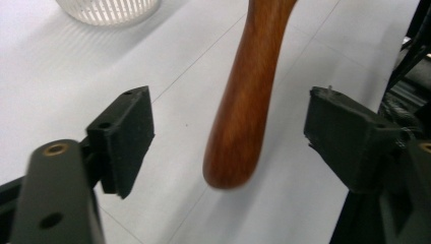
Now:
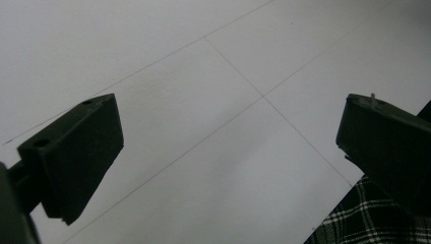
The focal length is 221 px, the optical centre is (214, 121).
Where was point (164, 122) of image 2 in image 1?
out of view
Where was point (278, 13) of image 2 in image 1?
[169, 114]
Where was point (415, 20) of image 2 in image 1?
[319, 83]
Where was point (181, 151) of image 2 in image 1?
out of view
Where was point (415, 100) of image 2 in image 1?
[335, 194]
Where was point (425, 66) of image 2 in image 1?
hidden
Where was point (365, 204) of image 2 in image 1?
out of view
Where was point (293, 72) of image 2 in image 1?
[195, 203]
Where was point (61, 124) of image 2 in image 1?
on the gripper
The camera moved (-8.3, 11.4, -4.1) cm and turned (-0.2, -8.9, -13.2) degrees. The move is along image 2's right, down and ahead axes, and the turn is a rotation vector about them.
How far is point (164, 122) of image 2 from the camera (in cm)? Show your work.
Same point in image 1: out of view, so can't triangulate
Depth: about 18.8 cm
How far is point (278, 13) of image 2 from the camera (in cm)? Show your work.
Same point in image 1: (169, 114)
Lens distortion: small
With the camera's turn undone = (169, 114) rotated by (0.2, 8.9, 13.2) degrees = (206, 107)
Parallax in y = 107 - 13 = 94 px
Pixels from centre = 107 - 121 = -14 px
Depth = (focal length * move down - pixels from centre * move ahead) / parallax = (221 * 11.4 - (-14) * (-4.1)) / 94 = (2519.4 - 57.4) / 94 = 2462 / 94 = 26.2 cm
